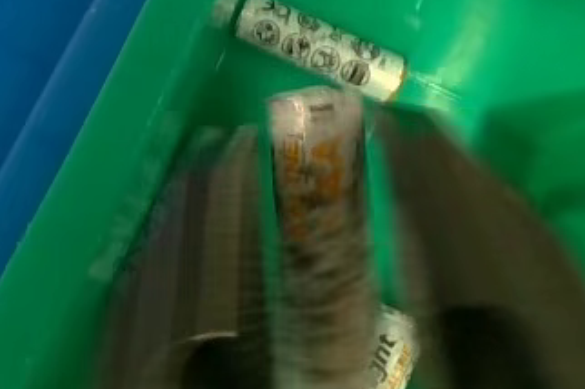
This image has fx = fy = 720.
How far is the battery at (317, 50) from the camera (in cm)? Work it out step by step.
True span ≈ 1.3 cm
Opposite edges: (310, 68), (329, 25)
Span in pixels = √((329 − 310)² + (68 − 25)²) = 47 px
Distance = focal length × true span / span in pixels = 720 × 1.3 / 47 = 19.9 cm
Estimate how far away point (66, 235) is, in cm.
11.0
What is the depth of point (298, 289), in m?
0.107
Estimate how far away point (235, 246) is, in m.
0.078
